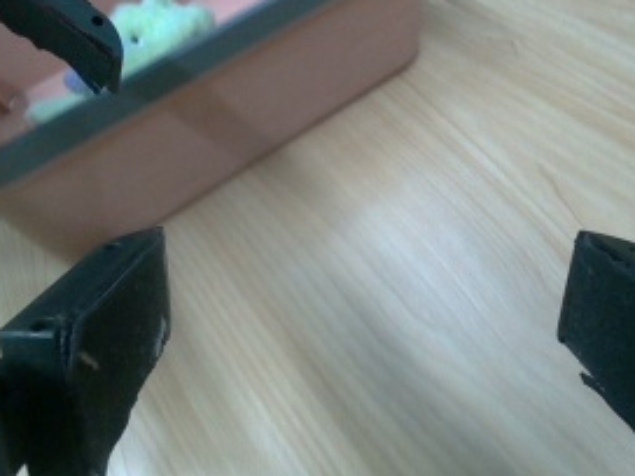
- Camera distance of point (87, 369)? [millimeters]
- 68mm
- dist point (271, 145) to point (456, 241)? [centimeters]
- 11.2cm
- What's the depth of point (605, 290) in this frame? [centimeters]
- 8.3cm
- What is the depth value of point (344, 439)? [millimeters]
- 196mm
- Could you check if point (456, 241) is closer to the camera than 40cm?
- yes
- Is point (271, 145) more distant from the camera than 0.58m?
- no
